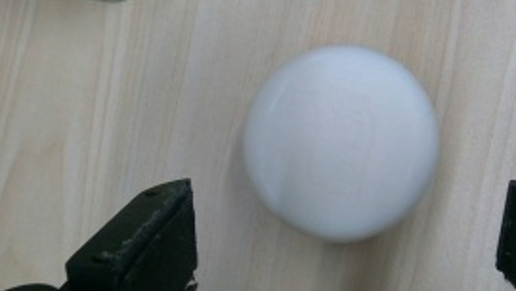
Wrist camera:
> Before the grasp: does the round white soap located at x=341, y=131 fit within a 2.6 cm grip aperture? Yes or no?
no
